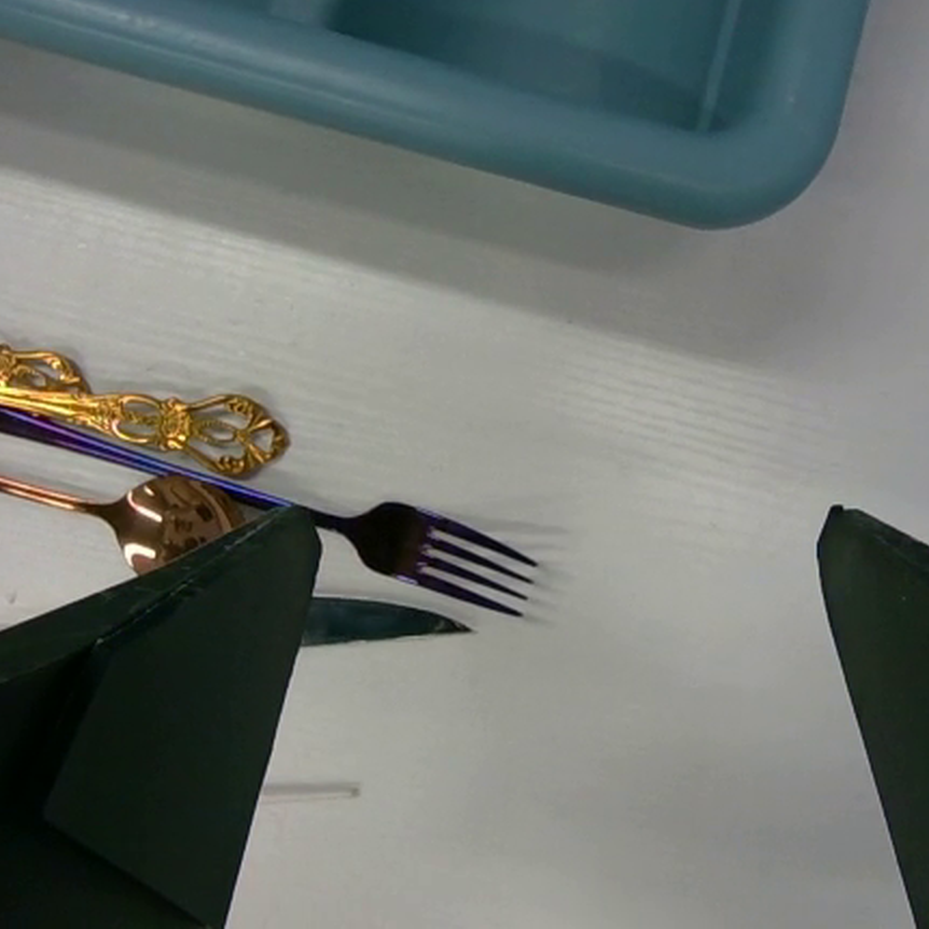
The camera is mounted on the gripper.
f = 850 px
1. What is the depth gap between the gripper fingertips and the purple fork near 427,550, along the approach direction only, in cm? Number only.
6.2
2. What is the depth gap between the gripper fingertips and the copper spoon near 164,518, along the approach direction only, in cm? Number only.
6.2
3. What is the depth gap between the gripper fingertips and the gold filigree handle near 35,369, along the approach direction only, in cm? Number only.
10.1
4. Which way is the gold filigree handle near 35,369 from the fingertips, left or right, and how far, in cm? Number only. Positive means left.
+16.7
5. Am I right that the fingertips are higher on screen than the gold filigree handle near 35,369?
no
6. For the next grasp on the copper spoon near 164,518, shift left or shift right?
left
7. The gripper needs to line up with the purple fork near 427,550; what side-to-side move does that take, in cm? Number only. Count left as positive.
+4.3
